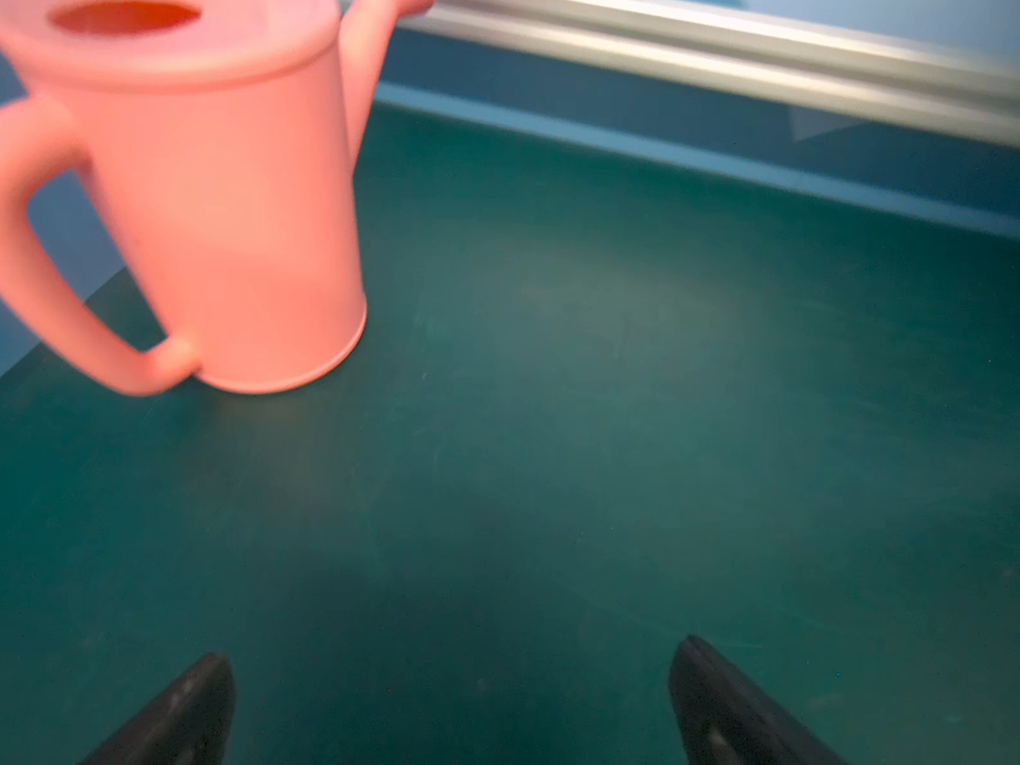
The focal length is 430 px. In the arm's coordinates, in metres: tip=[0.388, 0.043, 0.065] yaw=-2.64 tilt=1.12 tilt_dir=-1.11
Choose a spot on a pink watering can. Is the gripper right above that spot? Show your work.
Pink watering can: at (197, 101)
Going straight down, the gripper lands at: (431, 682)
Offset right in the image ≈ -0.065 m
Offset up in the image ≈ 0.104 m
Image right, in the arm's axes = (cos(yaw), sin(yaw)) = (cos(-2.64), sin(-2.64)) = (-0.877, -0.481)
Image up, in the arm's axes = (-sin(yaw), cos(yaw)) = (0.481, -0.877)
Move = offset right × image right + offset up × image up = -0.065 × (-0.877, -0.481) + 0.104 × (0.481, -0.877) = (0.107, -0.060) m
Target = tip + move = (0.388, 0.043) + (0.107, -0.060) = (0.495, -0.017) m
Distance to move = √(0.107² + (-0.060)²) = 0.123 m
Lined up (within 0.02 m)? 0.123 ≥ 0.02, so no
